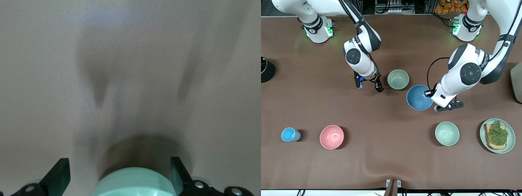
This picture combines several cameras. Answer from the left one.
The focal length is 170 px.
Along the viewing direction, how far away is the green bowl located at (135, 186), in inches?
approximately 6.7 in

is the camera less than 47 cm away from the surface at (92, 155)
yes

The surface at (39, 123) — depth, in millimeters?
approximately 208 mm

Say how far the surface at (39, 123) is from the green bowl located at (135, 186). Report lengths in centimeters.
approximately 13.5 cm

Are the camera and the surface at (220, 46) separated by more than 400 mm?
no

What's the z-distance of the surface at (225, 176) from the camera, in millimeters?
approximately 237 mm

